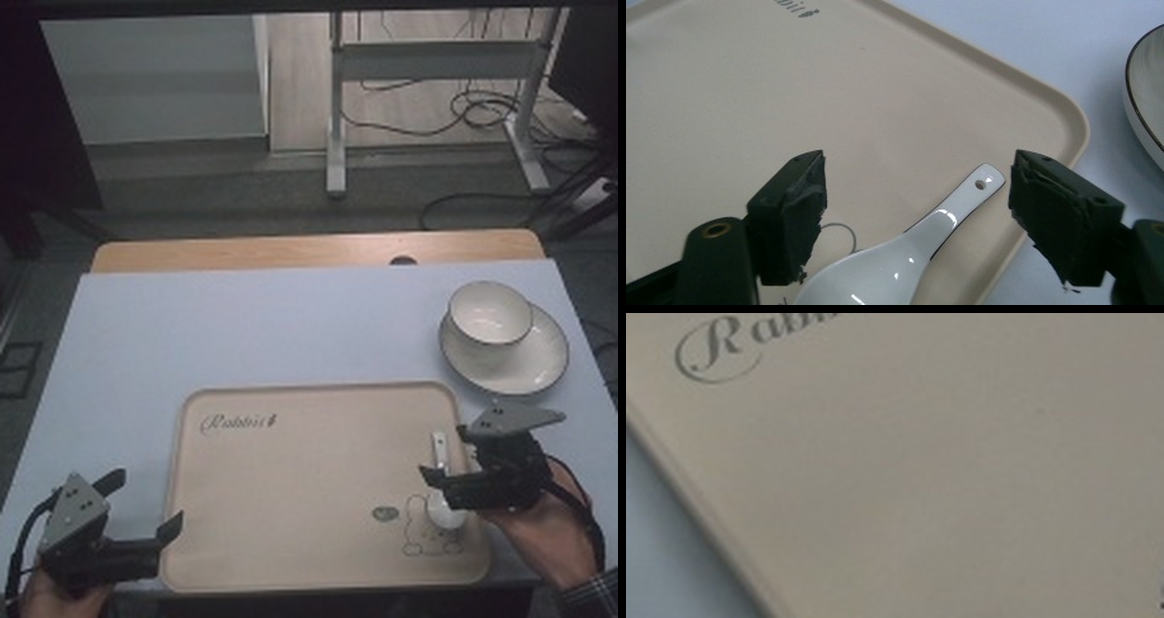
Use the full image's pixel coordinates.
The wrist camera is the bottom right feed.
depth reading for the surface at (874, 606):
6.6in
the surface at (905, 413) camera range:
8.6in
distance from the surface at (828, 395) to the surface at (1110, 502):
3.6in
